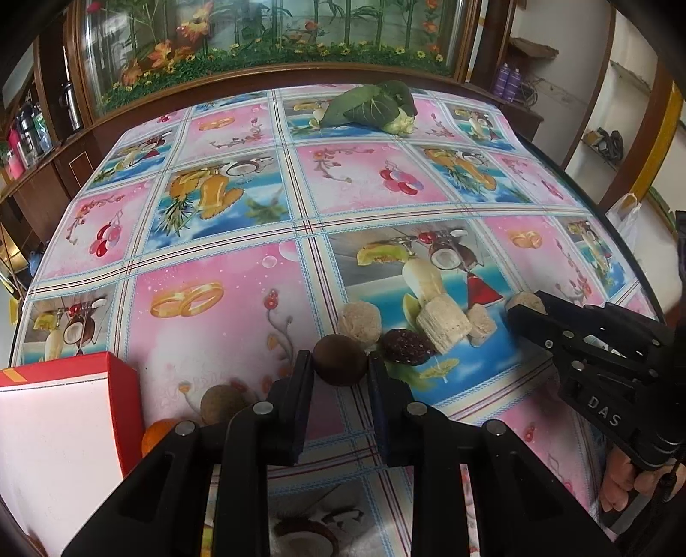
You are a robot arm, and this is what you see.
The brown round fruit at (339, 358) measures 23 millimetres across.
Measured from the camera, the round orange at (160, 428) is 90 millimetres away.
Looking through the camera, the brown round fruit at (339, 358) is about 110 millimetres away.
